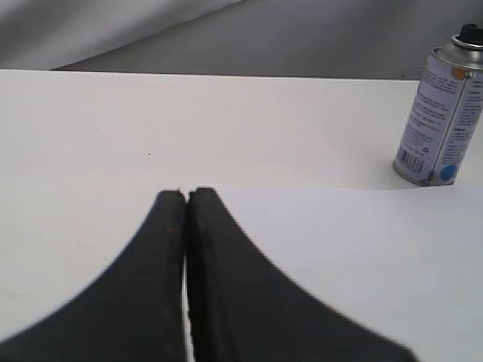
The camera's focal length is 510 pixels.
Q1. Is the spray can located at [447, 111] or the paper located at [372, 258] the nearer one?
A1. paper

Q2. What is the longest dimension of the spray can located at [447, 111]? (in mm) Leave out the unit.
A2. 167

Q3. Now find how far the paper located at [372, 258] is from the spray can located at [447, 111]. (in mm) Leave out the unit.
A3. 167

